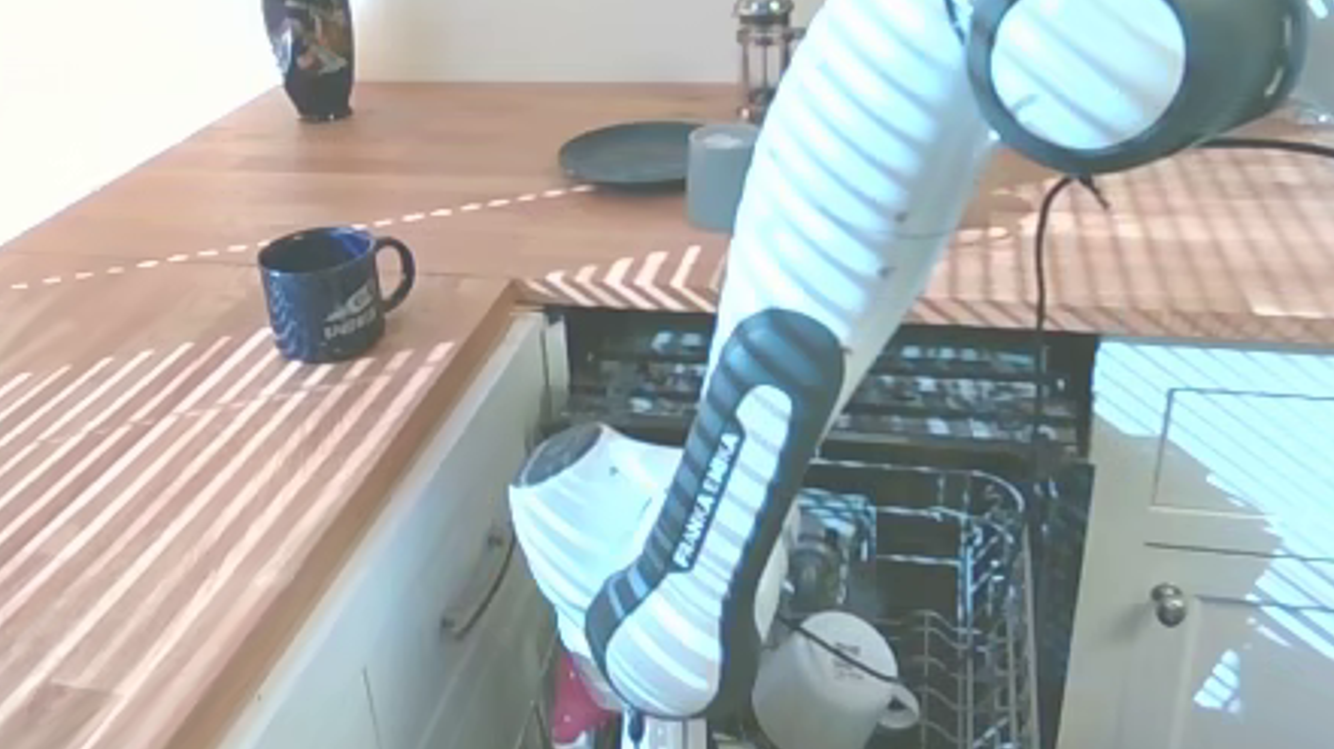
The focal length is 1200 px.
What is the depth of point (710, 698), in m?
0.649
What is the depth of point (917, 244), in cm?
60.3
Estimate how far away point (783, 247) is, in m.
0.609
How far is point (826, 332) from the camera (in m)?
0.594
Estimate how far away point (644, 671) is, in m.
0.651
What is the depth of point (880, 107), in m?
0.571
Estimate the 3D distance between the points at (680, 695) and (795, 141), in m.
0.304
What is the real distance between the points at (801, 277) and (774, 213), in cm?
3.6
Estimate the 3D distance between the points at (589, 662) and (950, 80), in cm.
44.2
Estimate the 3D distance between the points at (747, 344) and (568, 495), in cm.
19.7
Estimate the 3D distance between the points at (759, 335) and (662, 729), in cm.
31.0
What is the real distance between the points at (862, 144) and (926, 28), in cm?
6.1
